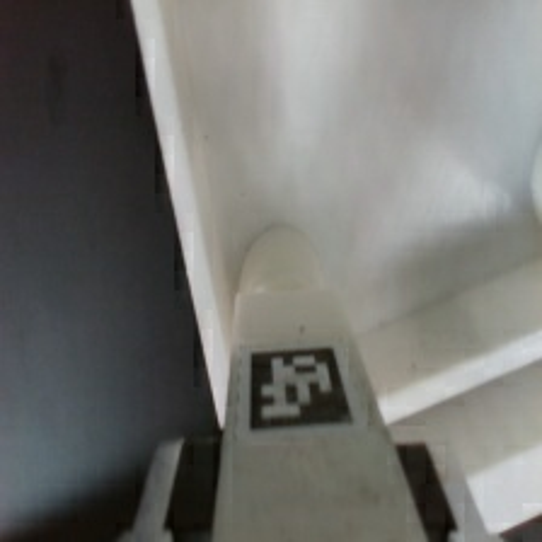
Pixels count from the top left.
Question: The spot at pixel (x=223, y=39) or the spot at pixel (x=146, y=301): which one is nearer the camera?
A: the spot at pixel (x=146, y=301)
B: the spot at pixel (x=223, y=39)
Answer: B

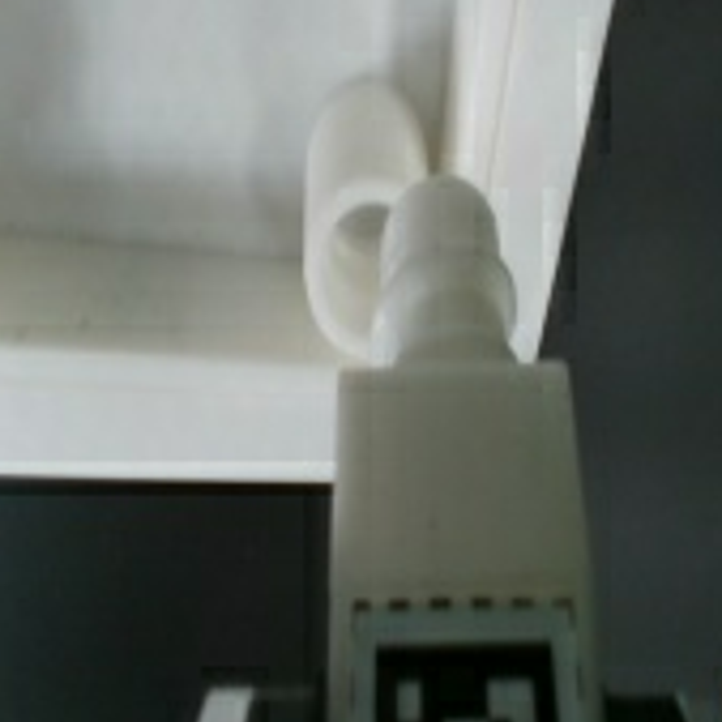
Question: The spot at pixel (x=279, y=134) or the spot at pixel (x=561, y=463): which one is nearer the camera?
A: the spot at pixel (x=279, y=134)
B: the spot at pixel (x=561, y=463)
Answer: B

